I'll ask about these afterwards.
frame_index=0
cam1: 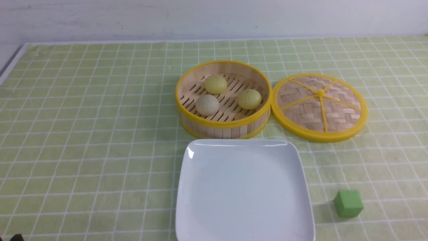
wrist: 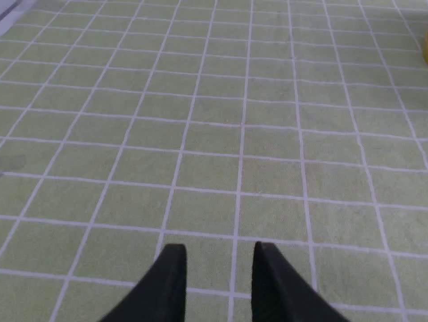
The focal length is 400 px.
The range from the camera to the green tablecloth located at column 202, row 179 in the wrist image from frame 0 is 0.302 m.
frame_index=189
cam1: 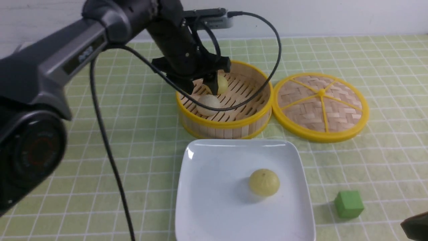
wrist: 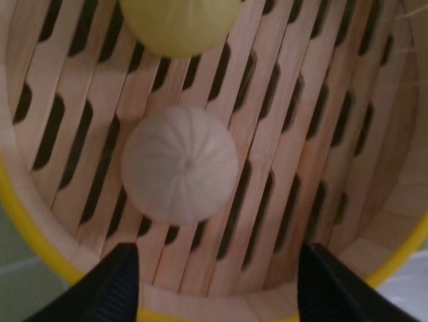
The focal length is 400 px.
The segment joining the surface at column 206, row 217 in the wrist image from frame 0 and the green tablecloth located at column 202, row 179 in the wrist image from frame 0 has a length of 0.037 m.
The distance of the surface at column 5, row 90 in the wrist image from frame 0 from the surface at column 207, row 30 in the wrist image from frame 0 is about 0.235 m.
